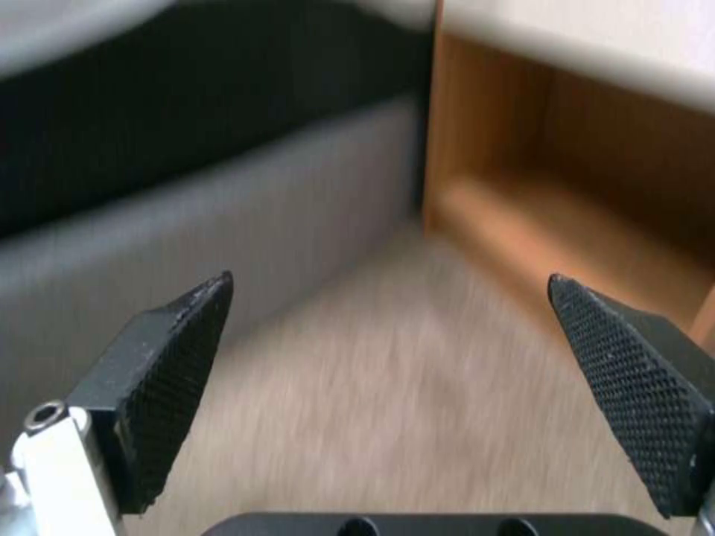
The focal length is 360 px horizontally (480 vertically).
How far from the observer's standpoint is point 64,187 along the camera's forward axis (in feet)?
1.196

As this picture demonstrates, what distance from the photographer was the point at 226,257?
0.459 meters

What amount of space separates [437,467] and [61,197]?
1.396ft

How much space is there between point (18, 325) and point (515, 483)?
0.496m

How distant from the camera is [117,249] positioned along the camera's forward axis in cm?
38.8

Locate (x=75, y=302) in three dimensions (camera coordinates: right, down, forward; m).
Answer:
(-0.297, 0.027, 0.378)

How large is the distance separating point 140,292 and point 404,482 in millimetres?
327

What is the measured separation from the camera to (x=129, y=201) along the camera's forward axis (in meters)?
0.399

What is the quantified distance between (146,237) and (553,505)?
46.1 cm

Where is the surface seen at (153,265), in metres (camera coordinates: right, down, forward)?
(-0.233, -0.002, 0.411)

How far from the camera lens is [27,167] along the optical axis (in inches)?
13.48

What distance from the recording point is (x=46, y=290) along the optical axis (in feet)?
1.194

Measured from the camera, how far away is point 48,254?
0.365 meters

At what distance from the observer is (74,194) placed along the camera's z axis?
0.370 meters

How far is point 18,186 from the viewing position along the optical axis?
0.345 m

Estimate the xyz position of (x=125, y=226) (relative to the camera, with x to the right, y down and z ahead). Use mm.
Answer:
(-255, -34, 395)

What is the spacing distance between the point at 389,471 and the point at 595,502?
0.622 feet
